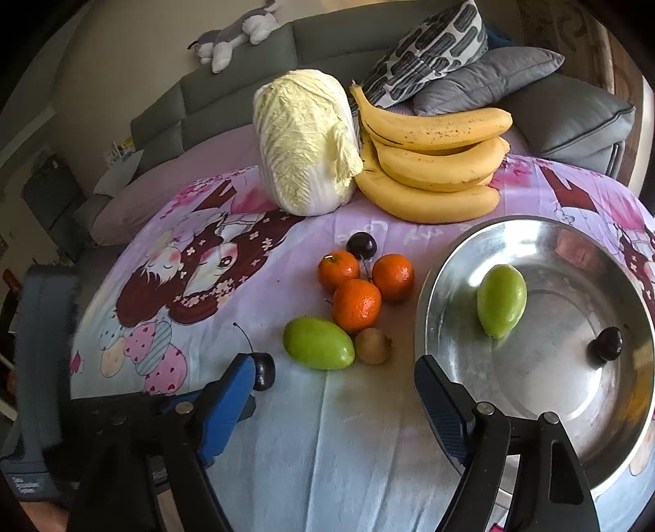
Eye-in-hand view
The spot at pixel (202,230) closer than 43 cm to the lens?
Yes.
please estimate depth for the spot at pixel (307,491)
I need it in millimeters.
125 mm.
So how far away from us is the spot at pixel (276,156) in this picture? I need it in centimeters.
22.0 cm.
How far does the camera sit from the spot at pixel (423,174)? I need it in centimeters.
21.6 cm.
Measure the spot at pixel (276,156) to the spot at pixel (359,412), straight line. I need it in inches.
9.2 in.
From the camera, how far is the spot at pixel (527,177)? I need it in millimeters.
256 mm.
